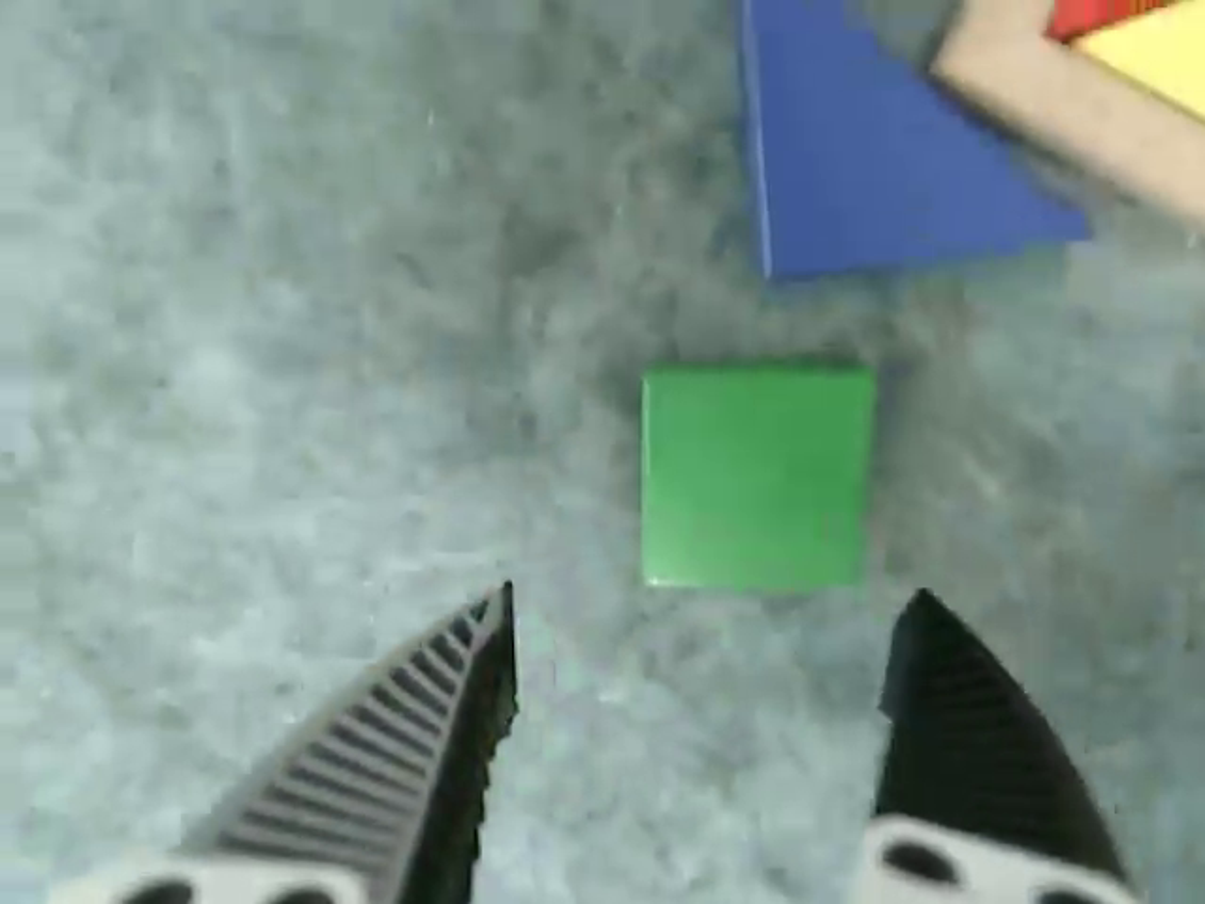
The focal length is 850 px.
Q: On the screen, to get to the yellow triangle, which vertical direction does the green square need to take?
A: Up.
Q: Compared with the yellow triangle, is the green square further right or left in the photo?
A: Left.
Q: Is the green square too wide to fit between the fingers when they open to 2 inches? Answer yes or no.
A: No.
